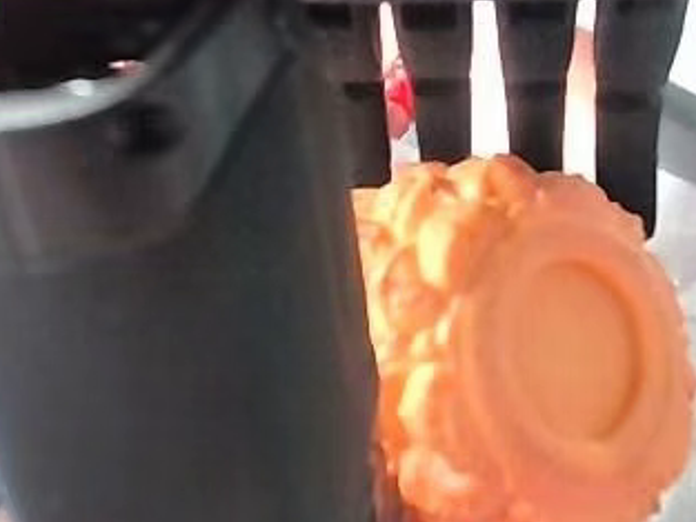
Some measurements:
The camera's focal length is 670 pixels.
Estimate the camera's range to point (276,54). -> It's about 2.0 in away.
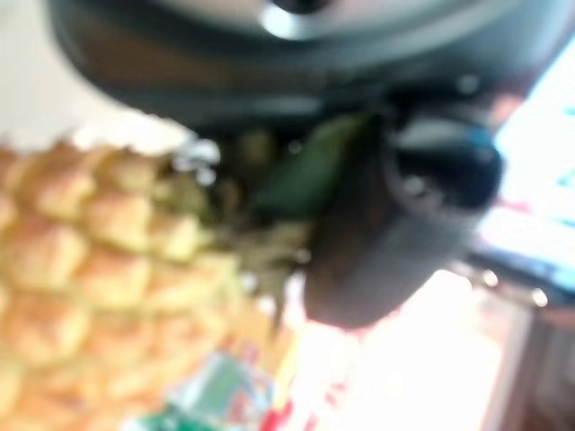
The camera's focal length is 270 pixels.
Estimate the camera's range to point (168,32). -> It's about 1.6 in away.
